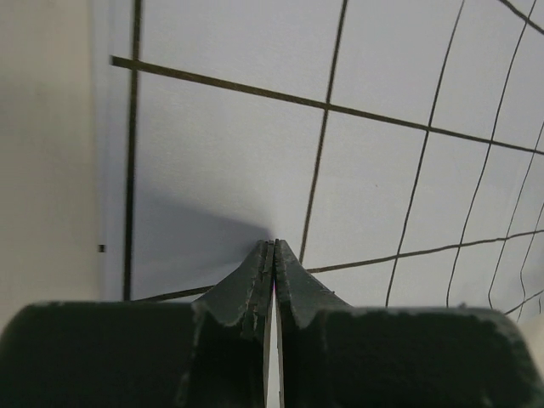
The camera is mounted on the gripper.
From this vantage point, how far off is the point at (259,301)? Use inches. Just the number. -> 3.2
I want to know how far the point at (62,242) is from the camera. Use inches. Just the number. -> 4.2
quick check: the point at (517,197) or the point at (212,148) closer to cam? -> point at (212,148)
